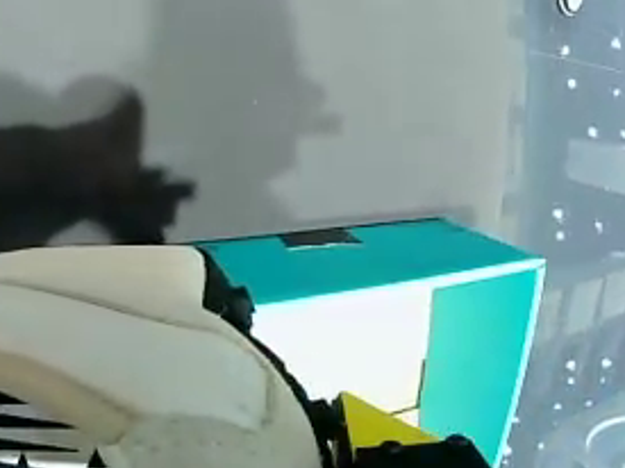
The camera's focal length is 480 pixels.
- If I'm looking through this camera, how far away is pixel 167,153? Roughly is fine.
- 37 cm
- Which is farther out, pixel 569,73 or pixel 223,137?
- pixel 569,73
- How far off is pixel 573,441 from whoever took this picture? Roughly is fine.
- 112 cm
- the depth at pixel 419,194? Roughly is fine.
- 45 cm
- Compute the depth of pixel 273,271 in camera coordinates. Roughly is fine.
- 32 cm
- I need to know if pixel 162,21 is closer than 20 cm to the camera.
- nope
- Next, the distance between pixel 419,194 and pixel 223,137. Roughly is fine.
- 19 cm
